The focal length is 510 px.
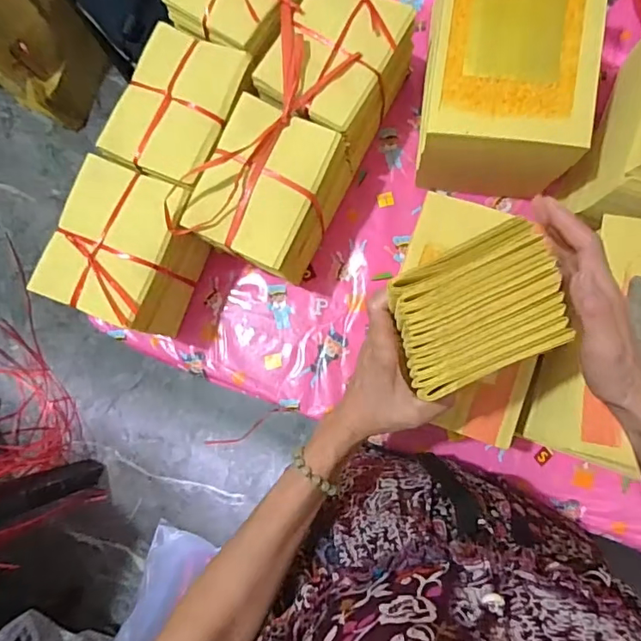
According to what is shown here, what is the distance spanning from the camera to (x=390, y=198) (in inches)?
26.33

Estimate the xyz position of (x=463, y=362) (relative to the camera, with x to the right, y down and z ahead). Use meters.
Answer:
(0.104, 0.030, 0.368)

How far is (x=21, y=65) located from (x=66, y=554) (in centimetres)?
122.1

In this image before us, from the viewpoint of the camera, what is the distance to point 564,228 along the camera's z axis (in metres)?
0.359

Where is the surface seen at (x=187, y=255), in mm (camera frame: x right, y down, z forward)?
(-158, -78, 624)

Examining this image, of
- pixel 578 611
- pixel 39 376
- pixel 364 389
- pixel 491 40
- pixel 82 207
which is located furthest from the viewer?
pixel 39 376

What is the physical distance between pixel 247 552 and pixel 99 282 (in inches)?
12.39

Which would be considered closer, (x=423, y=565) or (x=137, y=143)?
(x=423, y=565)

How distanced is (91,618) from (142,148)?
135.0 cm

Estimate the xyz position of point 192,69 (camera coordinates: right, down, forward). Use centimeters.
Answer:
(-14.3, -28.5, 58.5)

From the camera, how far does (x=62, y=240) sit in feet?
1.806

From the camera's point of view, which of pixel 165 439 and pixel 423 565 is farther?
pixel 165 439

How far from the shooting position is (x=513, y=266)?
366mm

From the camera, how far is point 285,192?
551 mm

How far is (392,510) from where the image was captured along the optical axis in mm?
453

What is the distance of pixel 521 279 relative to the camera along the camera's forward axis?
1.194ft

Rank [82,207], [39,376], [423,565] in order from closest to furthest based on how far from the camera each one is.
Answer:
[423,565] < [82,207] < [39,376]

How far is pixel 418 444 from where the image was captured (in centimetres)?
63.4

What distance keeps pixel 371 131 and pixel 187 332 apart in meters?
0.353

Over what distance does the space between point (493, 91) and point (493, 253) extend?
0.751ft

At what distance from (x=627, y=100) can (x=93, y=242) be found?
0.602 m

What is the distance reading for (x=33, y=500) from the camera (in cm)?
119.6

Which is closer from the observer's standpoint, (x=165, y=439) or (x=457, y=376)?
(x=457, y=376)
